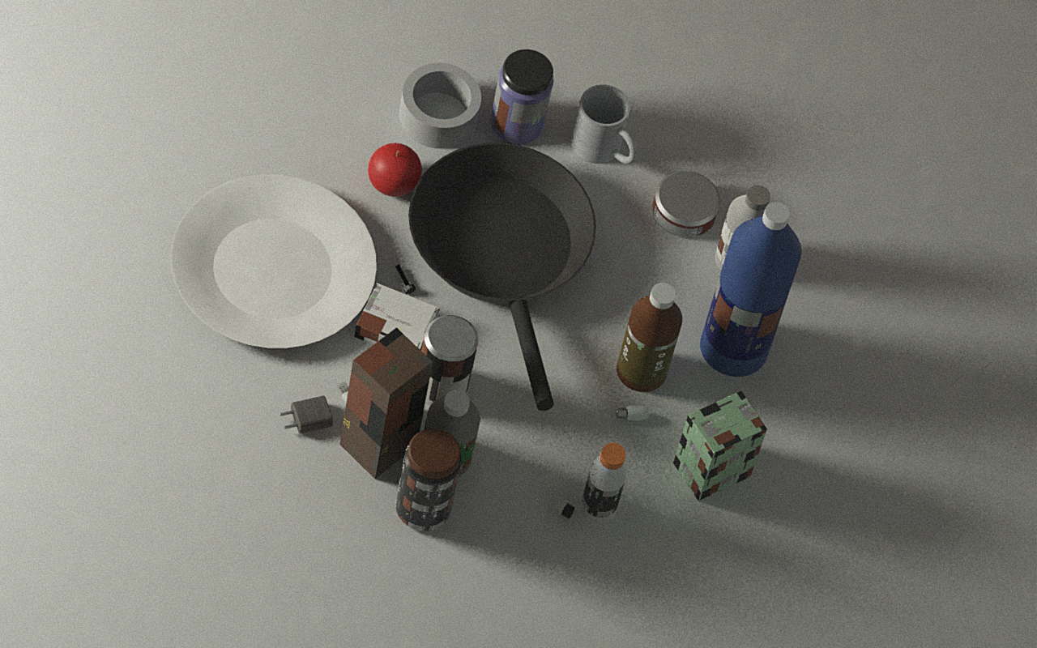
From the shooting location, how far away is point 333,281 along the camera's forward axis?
15.811ft

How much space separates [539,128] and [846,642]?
803 millimetres

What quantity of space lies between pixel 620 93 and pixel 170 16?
1.981 feet

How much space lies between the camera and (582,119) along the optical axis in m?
4.911

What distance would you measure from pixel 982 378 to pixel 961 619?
1.150 ft

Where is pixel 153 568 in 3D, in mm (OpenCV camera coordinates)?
(-437, 293, 4582)

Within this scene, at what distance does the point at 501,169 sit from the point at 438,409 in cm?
44.1

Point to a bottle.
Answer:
[751, 293]

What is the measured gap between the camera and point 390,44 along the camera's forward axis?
503.0cm

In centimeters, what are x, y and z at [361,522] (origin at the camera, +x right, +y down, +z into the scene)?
(-19.1, 24.1, 464.9)

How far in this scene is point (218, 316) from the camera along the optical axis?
4.761 metres

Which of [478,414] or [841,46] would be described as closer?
[478,414]

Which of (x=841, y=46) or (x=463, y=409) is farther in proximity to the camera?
(x=841, y=46)

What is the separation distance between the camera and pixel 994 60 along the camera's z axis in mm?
5134

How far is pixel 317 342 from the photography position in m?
4.776

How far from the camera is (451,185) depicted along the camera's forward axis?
4.913 meters

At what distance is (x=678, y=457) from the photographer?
4.721 metres
